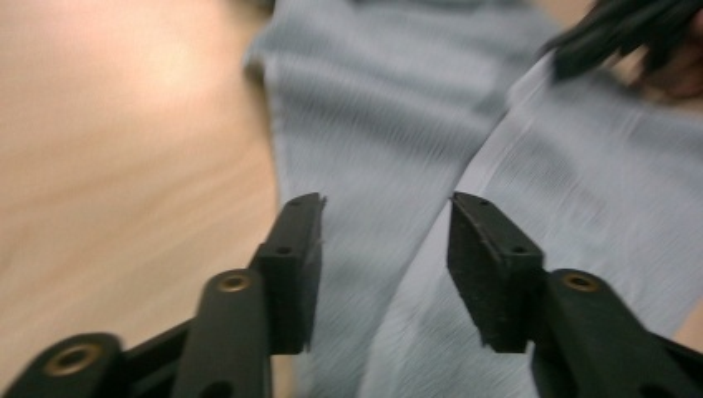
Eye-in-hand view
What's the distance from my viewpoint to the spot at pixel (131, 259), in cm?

Around 14.0 cm.

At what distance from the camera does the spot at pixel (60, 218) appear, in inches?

I'd say 5.7 in.

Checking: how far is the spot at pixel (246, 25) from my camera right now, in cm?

24.3 cm, roughly.

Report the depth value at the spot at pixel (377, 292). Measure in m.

Depth: 0.161 m.

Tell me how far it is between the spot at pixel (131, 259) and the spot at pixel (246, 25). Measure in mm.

My estimate is 176 mm.

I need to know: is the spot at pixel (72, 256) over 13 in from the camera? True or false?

False

